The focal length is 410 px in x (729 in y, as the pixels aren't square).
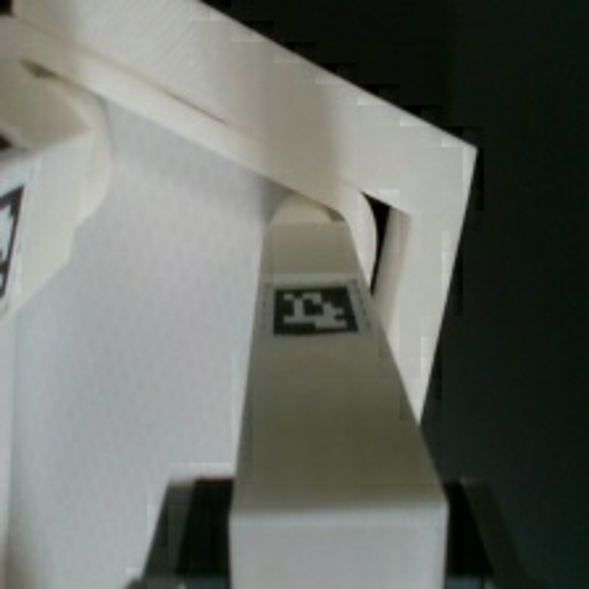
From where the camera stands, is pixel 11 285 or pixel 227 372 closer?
pixel 11 285

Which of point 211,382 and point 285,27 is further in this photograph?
point 211,382

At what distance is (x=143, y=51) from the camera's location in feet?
0.491

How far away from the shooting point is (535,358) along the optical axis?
20.5 centimetres

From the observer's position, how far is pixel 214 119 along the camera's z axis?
0.155 metres

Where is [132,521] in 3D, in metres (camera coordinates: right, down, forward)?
(-0.084, 0.066, 0.210)

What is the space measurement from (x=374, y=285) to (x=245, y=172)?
0.208 ft

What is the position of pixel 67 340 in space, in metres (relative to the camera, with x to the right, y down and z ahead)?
(-0.107, 0.013, 0.193)

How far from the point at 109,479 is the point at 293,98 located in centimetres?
14.0

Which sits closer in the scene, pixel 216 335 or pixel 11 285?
pixel 11 285

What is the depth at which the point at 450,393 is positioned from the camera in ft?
0.675

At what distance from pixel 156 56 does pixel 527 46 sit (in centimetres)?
15.4

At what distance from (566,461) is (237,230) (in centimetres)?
18.0

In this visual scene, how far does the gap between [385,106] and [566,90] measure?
0.091m

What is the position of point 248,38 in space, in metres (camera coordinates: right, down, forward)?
(-0.018, -0.051, 0.150)

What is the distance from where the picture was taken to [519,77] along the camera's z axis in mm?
183

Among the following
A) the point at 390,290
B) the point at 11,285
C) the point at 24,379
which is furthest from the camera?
the point at 24,379

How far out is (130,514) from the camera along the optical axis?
0.687 ft

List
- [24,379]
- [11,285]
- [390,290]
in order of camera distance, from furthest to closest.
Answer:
[24,379] → [390,290] → [11,285]

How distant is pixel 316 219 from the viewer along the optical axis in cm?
16.5

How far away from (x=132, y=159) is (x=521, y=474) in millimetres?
208

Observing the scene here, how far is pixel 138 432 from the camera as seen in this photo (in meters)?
0.202

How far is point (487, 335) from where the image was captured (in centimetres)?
20.2
